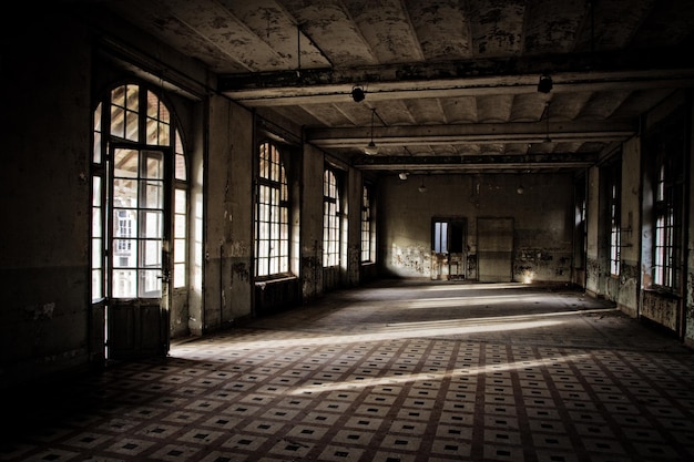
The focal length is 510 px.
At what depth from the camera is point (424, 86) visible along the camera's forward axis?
7348 mm

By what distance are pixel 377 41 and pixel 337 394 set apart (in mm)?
4206

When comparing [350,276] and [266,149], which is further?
[350,276]

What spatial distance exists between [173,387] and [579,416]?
3.66 m

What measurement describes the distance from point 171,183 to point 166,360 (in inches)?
82.7

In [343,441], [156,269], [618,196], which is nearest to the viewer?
[343,441]

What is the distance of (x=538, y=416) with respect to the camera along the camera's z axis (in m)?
4.29

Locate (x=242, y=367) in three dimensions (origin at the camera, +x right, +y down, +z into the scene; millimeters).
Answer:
(-1168, 1520, 5727)

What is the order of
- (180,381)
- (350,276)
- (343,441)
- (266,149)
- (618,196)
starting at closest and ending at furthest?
(343,441), (180,381), (266,149), (618,196), (350,276)

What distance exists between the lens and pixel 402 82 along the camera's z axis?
283 inches

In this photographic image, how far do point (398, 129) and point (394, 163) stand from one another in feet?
12.4

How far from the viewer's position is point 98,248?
5676 millimetres

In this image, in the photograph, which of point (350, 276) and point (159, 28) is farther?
point (350, 276)

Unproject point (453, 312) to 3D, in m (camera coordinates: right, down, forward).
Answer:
(2.15, 1.65, 10.34)

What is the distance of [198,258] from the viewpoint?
7449 mm

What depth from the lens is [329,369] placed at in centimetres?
570

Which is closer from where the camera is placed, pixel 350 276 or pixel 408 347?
pixel 408 347

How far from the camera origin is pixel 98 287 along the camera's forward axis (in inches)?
225

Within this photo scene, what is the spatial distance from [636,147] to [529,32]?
554cm

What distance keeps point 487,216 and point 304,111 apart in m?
9.91

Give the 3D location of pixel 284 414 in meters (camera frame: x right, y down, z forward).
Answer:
(-0.51, 1.51, 4.21)

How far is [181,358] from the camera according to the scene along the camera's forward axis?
6070mm

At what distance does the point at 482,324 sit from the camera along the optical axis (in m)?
8.98
